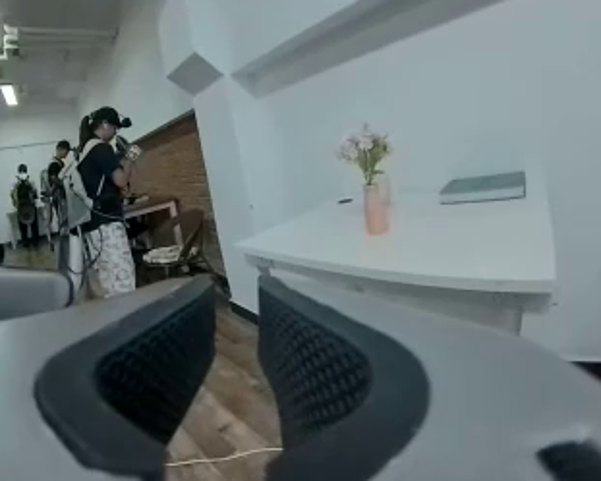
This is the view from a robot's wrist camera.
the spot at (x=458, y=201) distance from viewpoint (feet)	2.9
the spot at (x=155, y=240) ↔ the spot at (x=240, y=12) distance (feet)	6.1
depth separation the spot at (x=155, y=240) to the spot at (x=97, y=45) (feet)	1.2
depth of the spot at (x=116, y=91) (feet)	9.2
